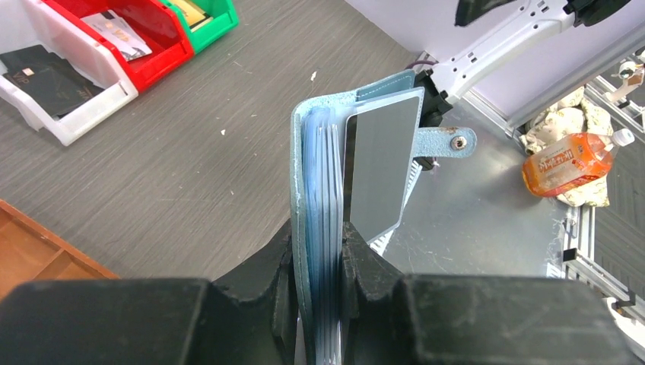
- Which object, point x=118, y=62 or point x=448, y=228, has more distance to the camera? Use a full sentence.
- Of point x=118, y=62 and point x=448, y=228, the more distant from the viewpoint is point x=448, y=228.
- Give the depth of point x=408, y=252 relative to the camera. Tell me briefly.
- The camera's distance to point x=408, y=252 comes out to 562 millimeters.
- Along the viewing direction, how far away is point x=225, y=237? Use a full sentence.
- The estimated depth of point x=225, y=237 from the camera is 461 millimeters.
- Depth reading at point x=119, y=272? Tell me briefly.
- Along the camera's viewing axis, point x=119, y=272 is 396 millimeters out.
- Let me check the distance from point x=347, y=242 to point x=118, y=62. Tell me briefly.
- The distance of point x=347, y=242 from point x=118, y=62 is about 470 millimeters.
